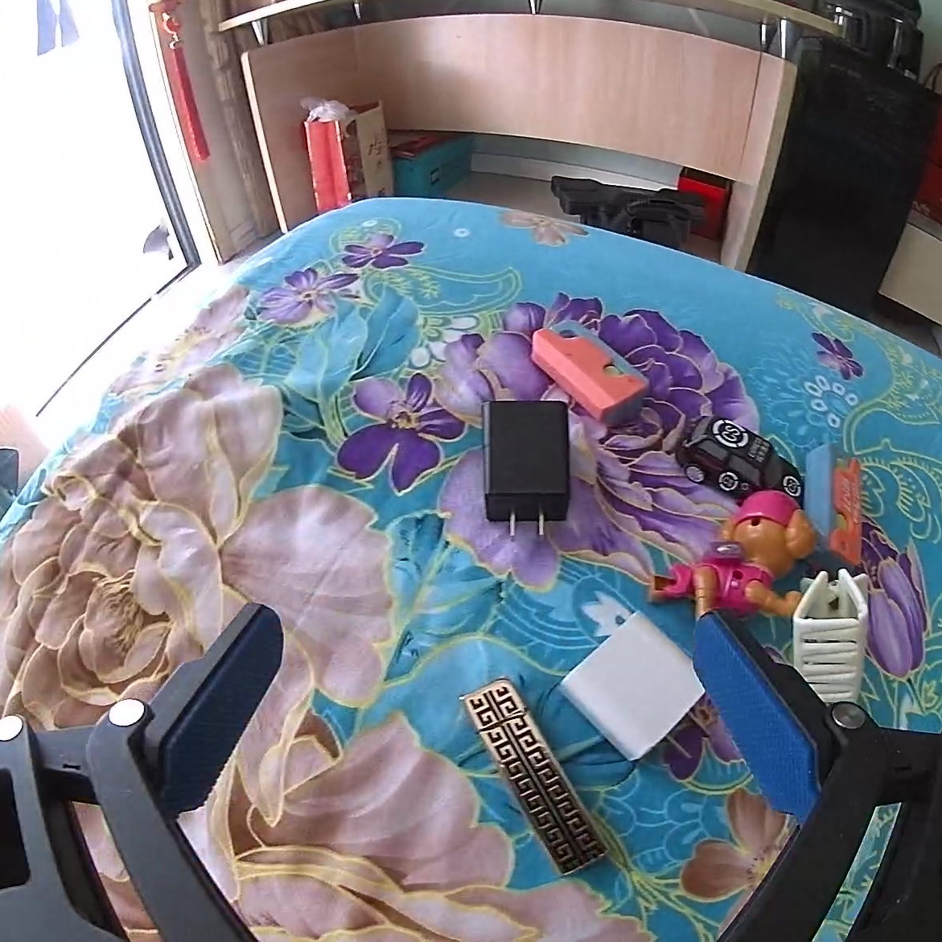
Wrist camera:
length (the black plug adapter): 2.3 inches
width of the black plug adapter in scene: 1.5 inches
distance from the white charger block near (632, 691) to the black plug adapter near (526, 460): 4.2 inches
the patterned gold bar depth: 5.8 inches
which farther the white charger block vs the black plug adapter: the black plug adapter
